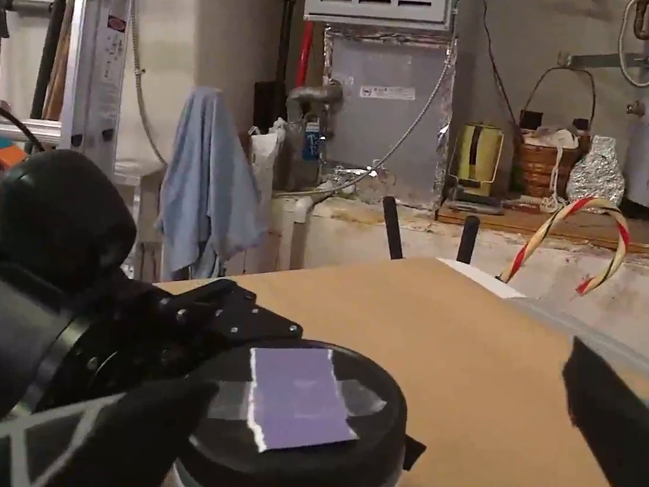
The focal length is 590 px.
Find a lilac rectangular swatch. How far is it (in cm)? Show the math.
Position in the image: (294, 391)
Endpoints: (248, 400), (340, 392)
Apparent span = √((340 - 248)² + (400 - 392)²) = 92 px
Real span ≈ 2.9 cm
Depth = focal length × real span / apparent span = 590 × 2.9 / 92 = 18.6 cm
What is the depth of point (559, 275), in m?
1.357
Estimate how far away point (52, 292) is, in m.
0.188
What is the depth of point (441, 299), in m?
0.475
